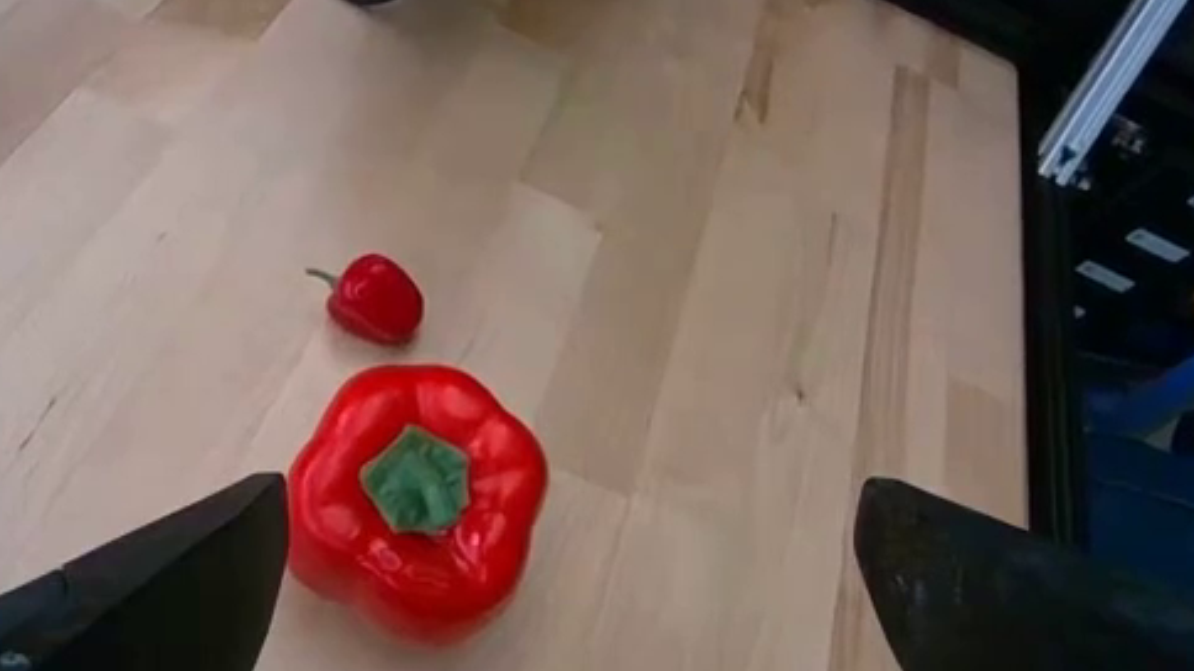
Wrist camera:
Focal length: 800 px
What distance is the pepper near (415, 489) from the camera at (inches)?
8.4

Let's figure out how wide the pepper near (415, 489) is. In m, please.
0.068

